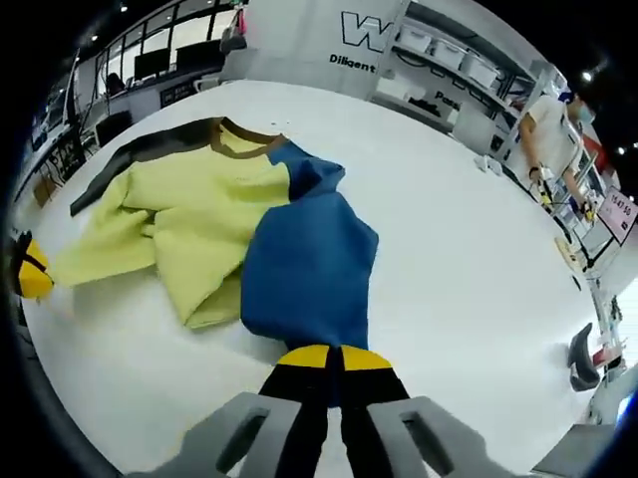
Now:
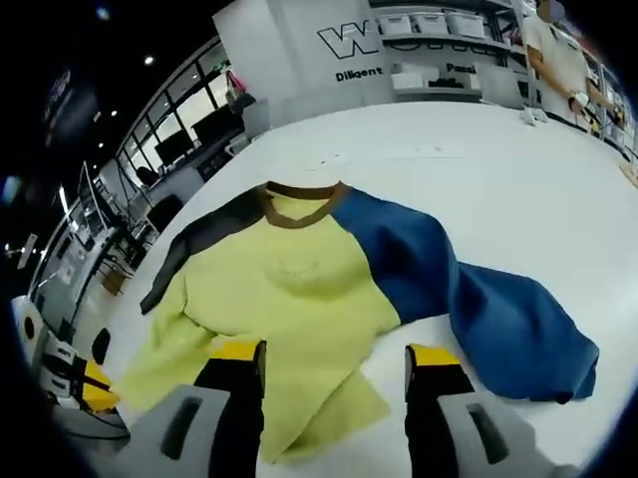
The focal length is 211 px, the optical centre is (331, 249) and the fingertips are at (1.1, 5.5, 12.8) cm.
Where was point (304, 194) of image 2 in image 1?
[248, 136]
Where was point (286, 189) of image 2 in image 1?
[235, 128]
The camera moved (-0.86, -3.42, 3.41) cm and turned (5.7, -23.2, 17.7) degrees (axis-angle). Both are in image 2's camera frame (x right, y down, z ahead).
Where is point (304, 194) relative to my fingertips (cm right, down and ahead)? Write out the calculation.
Same point in image 1: (248, 136)
Lens distortion: too large to triangulate
Depth by eye ≈ 30.8 cm
Right of the camera ≈ -4.0 cm
Down from the camera ≈ -8.3 cm
From the fingertips = (right, down, depth) − fingertips = (-4.0, -8.3, 30.8) − (1.1, 5.5, 12.8) = (-5.1, -13.8, 18.0) cm
Would closing now pinch that exact spot? no
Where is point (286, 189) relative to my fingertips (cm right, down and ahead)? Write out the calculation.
Same point in image 1: (235, 128)
Lens distortion: too large to triangulate
Depth by eye ≈ 31.1 cm
Right of the camera ≈ -6.9 cm
Down from the camera ≈ -9.3 cm
From the fingertips = (right, down, depth) − fingertips = (-6.9, -9.3, 31.1) − (1.1, 5.5, 12.8) = (-8.0, -14.8, 18.3) cm
Would closing now pinch that exact spot? no
